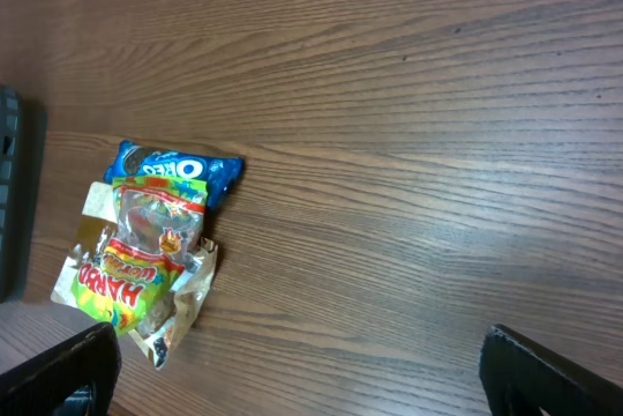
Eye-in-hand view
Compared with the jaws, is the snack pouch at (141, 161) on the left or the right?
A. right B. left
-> B
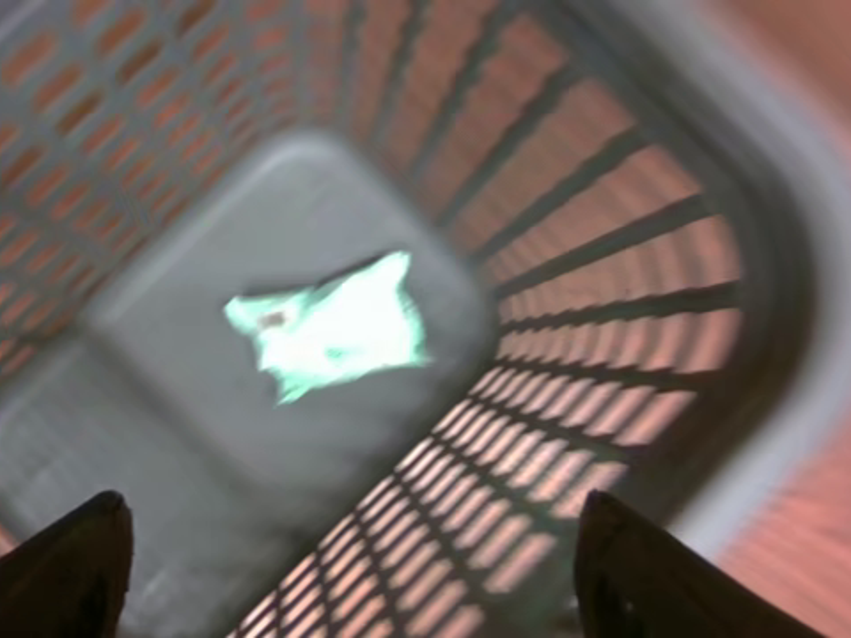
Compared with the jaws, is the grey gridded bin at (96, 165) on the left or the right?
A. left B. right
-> A
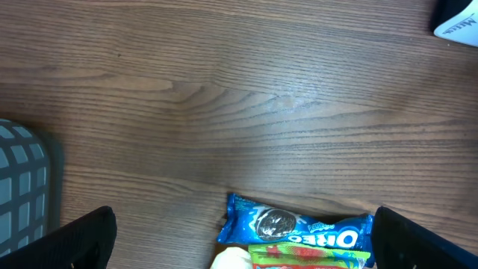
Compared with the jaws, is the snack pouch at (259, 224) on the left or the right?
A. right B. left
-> A
